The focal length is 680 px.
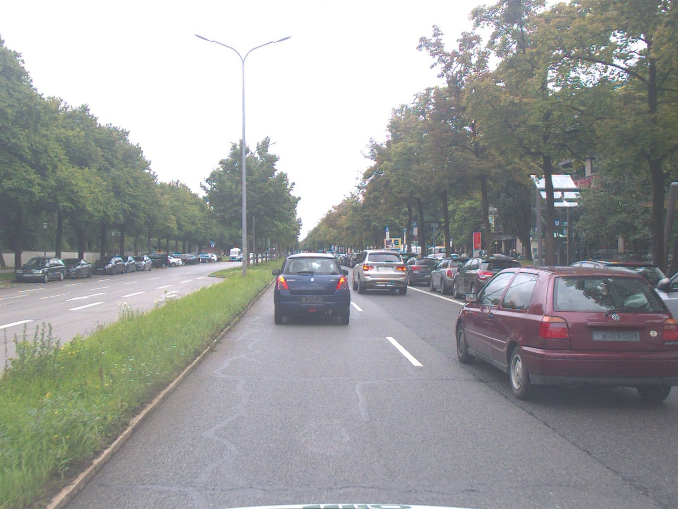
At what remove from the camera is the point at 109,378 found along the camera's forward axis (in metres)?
6.20

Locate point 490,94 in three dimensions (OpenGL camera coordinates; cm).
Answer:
(487, 491, -2216)

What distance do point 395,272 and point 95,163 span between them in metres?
38.6

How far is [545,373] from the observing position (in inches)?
271

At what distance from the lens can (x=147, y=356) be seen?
756cm

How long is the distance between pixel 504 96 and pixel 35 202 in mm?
32115

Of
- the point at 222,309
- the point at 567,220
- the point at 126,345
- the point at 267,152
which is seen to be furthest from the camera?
the point at 267,152

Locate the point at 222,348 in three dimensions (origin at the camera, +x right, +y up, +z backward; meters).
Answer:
(-1.88, -1.43, -10.97)

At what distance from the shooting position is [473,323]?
9619mm

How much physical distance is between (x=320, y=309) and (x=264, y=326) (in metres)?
1.26

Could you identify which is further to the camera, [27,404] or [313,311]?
[313,311]

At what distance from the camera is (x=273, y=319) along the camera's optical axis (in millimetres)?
15882

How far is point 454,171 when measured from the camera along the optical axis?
105ft

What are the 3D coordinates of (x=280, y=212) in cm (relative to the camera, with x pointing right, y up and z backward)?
(-455, 312, -5314)

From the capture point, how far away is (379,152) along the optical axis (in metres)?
47.3

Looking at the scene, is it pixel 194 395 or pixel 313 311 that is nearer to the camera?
pixel 194 395

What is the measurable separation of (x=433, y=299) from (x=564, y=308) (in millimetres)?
16732

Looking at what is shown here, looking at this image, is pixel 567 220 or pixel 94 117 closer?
pixel 567 220

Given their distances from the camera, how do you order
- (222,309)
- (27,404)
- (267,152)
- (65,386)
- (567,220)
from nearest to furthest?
(27,404)
(65,386)
(222,309)
(567,220)
(267,152)

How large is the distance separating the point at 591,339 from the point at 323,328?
812 centimetres

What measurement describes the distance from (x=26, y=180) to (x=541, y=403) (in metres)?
36.8

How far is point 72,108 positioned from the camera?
183 feet

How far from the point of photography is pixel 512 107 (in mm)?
22136
